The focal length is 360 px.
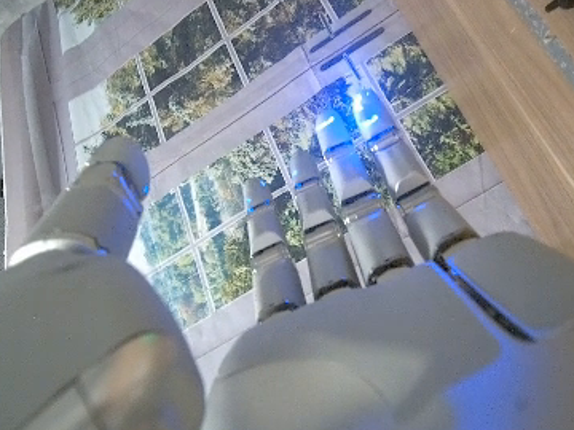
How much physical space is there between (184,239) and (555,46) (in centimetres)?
56.5

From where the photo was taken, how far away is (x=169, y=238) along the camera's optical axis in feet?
2.134

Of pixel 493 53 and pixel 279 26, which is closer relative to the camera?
pixel 493 53

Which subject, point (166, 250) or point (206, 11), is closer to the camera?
point (166, 250)

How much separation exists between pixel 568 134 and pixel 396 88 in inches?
12.22

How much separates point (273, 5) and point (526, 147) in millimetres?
527

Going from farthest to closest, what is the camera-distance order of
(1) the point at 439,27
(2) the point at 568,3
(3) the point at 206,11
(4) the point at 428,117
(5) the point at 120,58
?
(5) the point at 120,58 → (3) the point at 206,11 → (4) the point at 428,117 → (1) the point at 439,27 → (2) the point at 568,3

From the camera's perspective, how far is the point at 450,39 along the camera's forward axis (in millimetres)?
416

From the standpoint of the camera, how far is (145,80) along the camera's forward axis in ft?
2.522

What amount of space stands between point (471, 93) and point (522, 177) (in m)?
0.118

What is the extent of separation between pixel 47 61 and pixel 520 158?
1036 millimetres

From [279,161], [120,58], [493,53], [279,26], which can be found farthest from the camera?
[120,58]

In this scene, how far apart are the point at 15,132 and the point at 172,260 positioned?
0.503 meters

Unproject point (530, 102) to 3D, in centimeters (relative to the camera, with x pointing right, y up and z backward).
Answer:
(22.8, 9.7, -30.7)

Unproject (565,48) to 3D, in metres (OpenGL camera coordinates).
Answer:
(0.198, 0.109, -0.229)

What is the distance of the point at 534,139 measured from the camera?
32.9 cm

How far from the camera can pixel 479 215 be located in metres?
0.469

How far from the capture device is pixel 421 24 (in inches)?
19.51

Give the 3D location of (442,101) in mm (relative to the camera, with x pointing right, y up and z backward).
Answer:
(240, 161, -518)

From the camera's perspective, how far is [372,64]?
573mm

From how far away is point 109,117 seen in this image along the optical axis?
2.572 ft

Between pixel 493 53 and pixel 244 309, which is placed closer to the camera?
pixel 493 53

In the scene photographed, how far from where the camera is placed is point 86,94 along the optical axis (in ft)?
2.716
